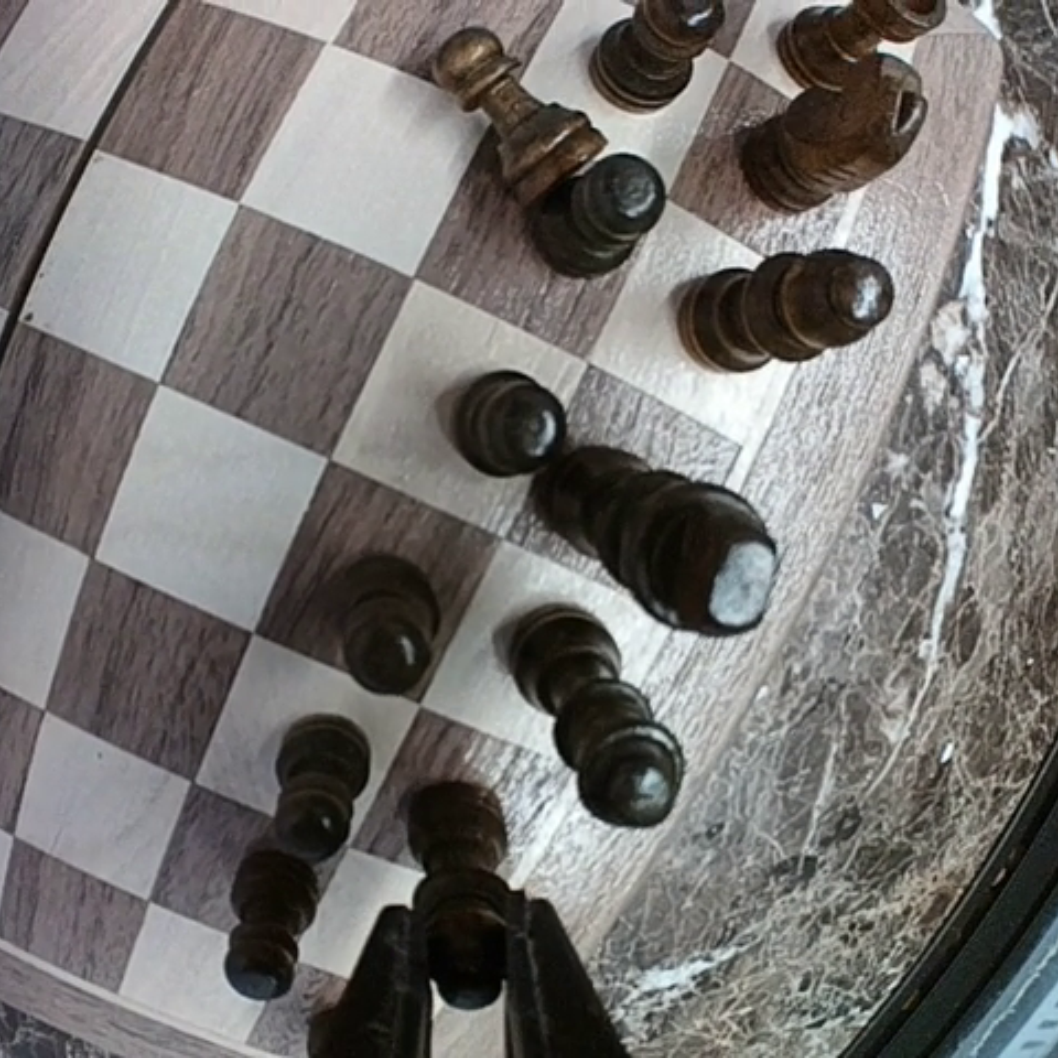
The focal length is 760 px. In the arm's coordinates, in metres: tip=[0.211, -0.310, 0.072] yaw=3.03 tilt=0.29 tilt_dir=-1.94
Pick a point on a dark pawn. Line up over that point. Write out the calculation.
Dark pawn: pixel (565, 660)
Spot straight below the gripper: (459, 862)
Error right in the image ≈ 0.015 m
Error up in the image ≈ 0.034 m
Image right, in the arm's axes = (cos(yaw), sin(yaw)) = (cos(3.03), sin(3.03)) = (-0.994, 0.111)
Image up, in the arm's axes = (-sin(yaw), cos(yaw)) = (-0.111, -0.994)
Move = error right · image right + error up · image up = 0.015 · (-0.994, 0.111) + 0.034 · (-0.111, -0.994) = (-0.019, -0.032) m
Goal = tip + move = (0.211, -0.310) + (-0.019, -0.032) = (0.192, -0.342) m
Length of the move = √((-0.019)² + (-0.032)²) = 0.037 m
Lined up already (within 0.02 m)? 0.037 ≥ 0.02, so no
